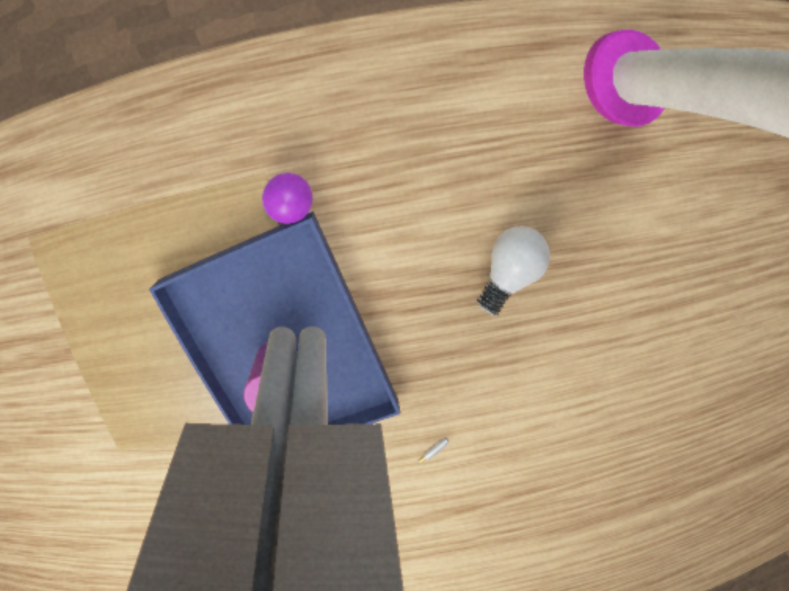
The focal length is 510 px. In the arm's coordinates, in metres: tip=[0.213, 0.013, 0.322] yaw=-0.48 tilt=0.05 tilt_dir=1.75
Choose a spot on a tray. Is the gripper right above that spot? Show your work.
Tray: pixel (264, 300)
Spot straight below the gripper: (329, 184)
Offset right in the picture ≈ -0.063 m
Offset up in the picture ≈ -0.107 m
Picture right, in the arm's axes = (cos(yaw), sin(yaw)) = (cos(-0.48), sin(-0.48)) = (0.887, -0.462)
Picture up, in the arm's axes = (-sin(yaw), cos(yaw)) = (0.462, 0.887)
Move = offset right × picture right + offset up × picture up = -0.063 × (0.887, -0.462) + (-0.107) × (0.462, 0.887) = (-0.105, -0.066) m
New position = tip + move = (0.213, 0.013) + (-0.105, -0.066) = (0.108, -0.053) m
Length of the move = √((-0.105)² + (-0.066)²) = 0.124 m
Lined up (within 0.02 m)? 0.124 ≥ 0.02, so no
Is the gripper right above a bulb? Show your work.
Bulb: pixel (513, 265)
Spot straight below the gripper: (329, 184)
Offset right in the picture ≈ 0.155 m
Offset up in the picture ≈ -0.059 m
Picture right, in the arm's axes = (cos(yaw), sin(yaw)) = (cos(-0.48), sin(-0.48)) = (0.887, -0.462)
Picture up, in the arm's axes = (-sin(yaw), cos(yaw)) = (0.462, 0.887)
Move = offset right × picture right + offset up × picture up = 0.155 × (0.887, -0.462) + (-0.059) × (0.462, 0.887) = (0.110, -0.124) m
New position = tip + move = (0.213, 0.013) + (0.110, -0.124) = (0.323, -0.111) m
Length of the move = √(0.110² + (-0.124)²) = 0.166 m
Lined up (within 0.02 m)? 0.166 ≥ 0.02, so no
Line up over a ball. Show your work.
Ball: pixel (287, 198)
Spot straight below the gripper: (329, 184)
Offset right in the picture ≈ -0.032 m
Offset up in the picture ≈ -0.003 m
Picture right, in the arm's axes = (cos(yaw), sin(yaw)) = (cos(-0.48), sin(-0.48)) = (0.887, -0.462)
Picture up, in the arm's axes = (-sin(yaw), cos(yaw)) = (0.462, 0.887)
Move = offset right × picture right + offset up × picture up = -0.032 × (0.887, -0.462) + (-0.003) × (0.462, 0.887) = (-0.030, 0.012) m
New position = tip + move = (0.213, 0.013) + (-0.030, 0.012) = (0.183, 0.025) m
Length of the move = √((-0.030)² + 0.012²) = 0.032 m
Lined up before moving (within 0.02 m)? 0.032 ≥ 0.02, so no
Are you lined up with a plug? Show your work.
Plug: pixel (435, 449)
Spot straight below the gripper: (329, 184)
Offset right in the picture ≈ 0.110 m
Offset up in the picture ≈ -0.282 m
Picture right, in the arm's axes = (cos(yaw), sin(yaw)) = (cos(-0.48), sin(-0.48)) = (0.887, -0.462)
Picture up, in the arm's axes = (-sin(yaw), cos(yaw)) = (0.462, 0.887)
Move = offset right × picture right + offset up × picture up = 0.110 × (0.887, -0.462) + (-0.282) × (0.462, 0.887) = (-0.033, -0.301) m
New position = tip + move = (0.213, 0.013) + (-0.033, -0.301) = (0.180, -0.288) m
Length of the move = √((-0.033)² + (-0.301)²) = 0.303 m
Lined up (within 0.02 m)? 0.303 ≥ 0.02, so no
